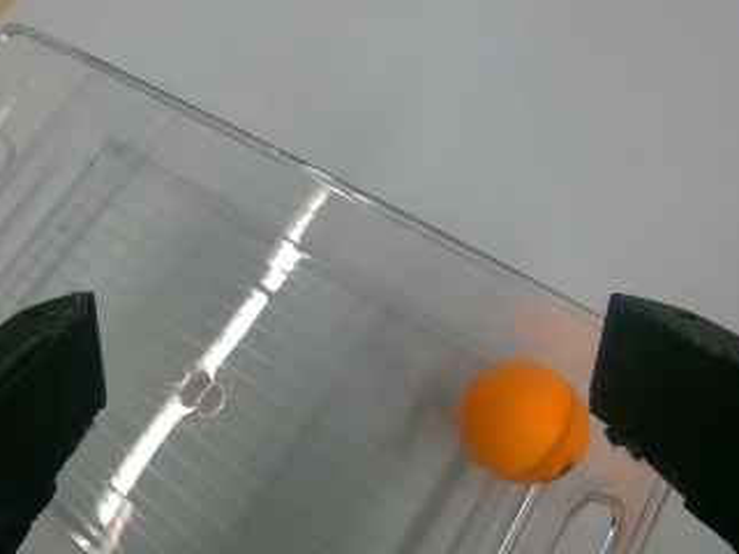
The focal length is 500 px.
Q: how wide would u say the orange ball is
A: 1.6 in.
